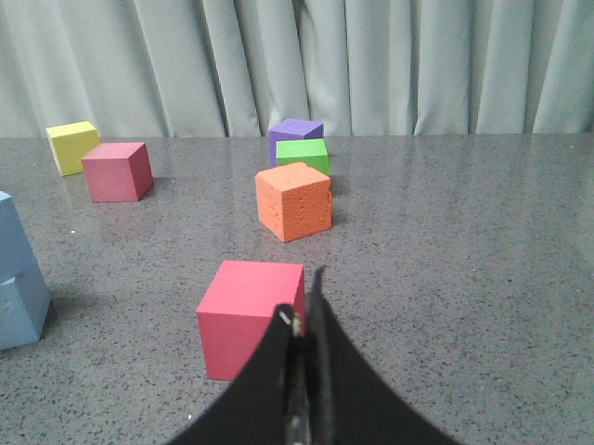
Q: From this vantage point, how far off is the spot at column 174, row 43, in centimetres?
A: About 74.2 centimetres.
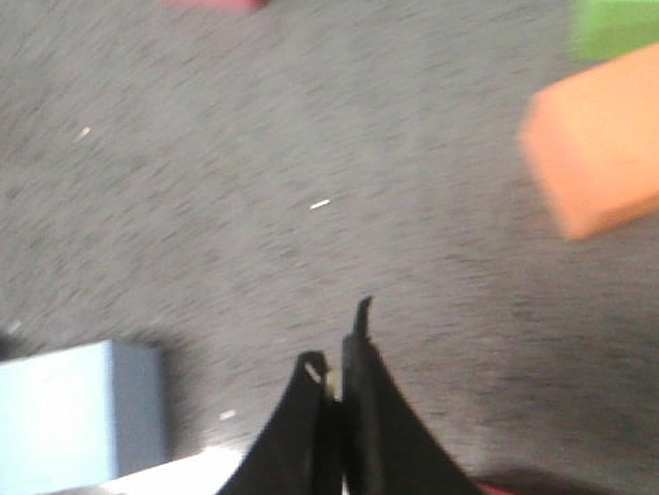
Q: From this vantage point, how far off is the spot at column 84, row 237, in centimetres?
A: About 38.3 centimetres.
